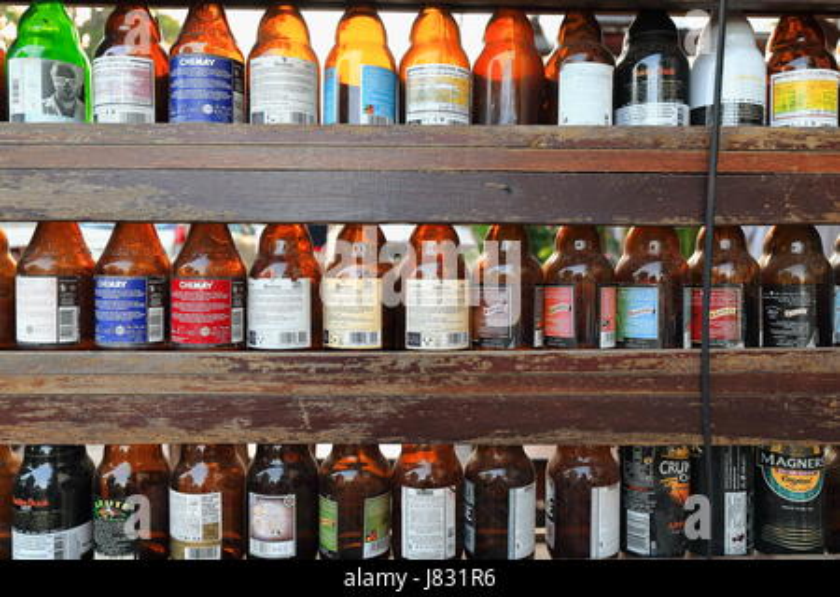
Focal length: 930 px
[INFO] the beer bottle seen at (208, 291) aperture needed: 6.2 centimetres.
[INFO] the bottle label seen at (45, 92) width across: 6.5 centimetres.
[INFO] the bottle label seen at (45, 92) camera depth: 78.0 centimetres.
